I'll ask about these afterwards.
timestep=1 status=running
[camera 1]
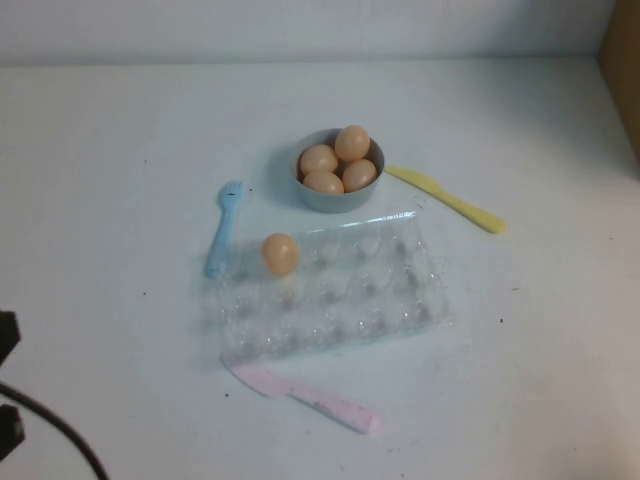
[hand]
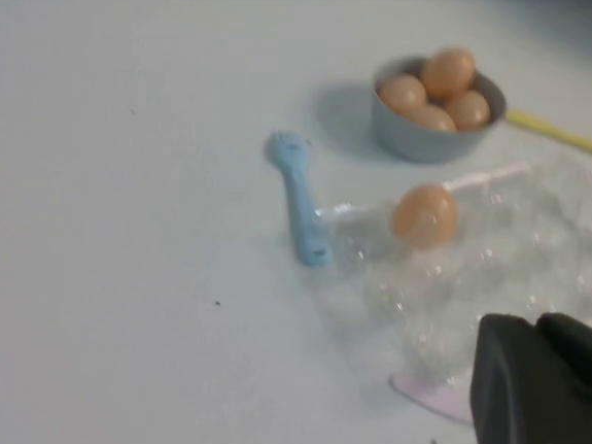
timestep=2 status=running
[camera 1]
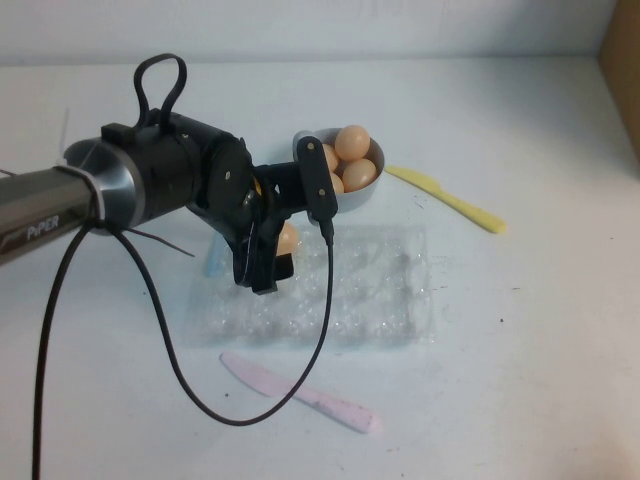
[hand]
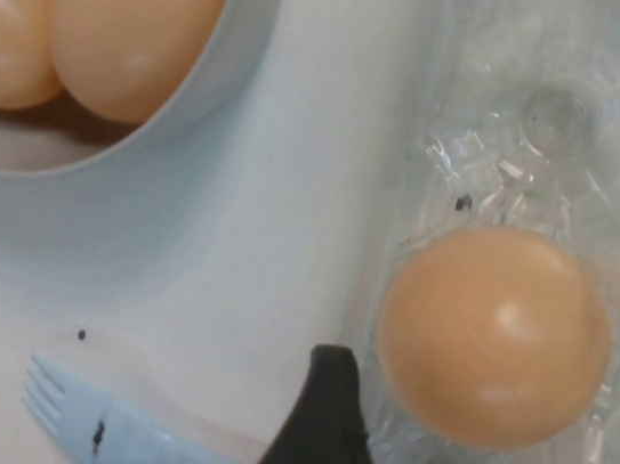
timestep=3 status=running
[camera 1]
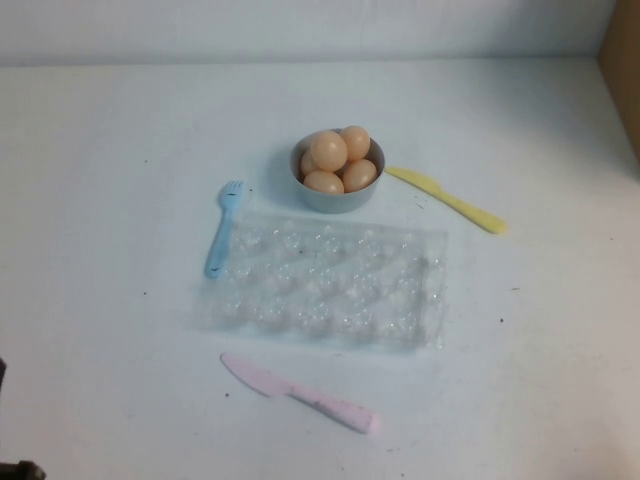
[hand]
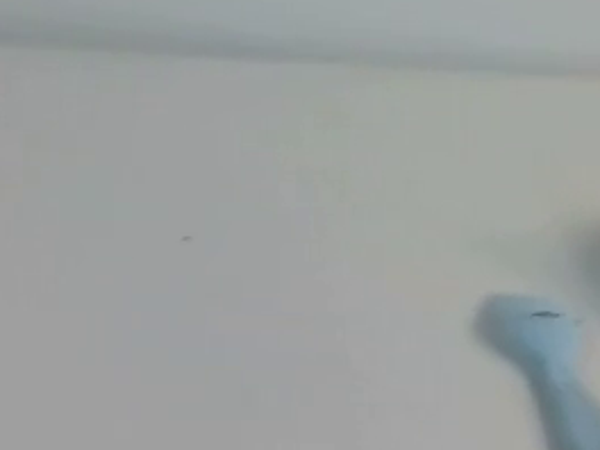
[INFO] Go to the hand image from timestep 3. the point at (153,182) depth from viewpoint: 61.8 cm.
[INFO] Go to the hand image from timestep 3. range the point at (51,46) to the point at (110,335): 33.3 cm.
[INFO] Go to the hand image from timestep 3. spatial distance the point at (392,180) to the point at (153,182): 11.0 cm.
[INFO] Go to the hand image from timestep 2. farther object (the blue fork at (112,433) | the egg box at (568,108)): The blue fork.
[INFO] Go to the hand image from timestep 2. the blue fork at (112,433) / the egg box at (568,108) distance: 15.7 cm.
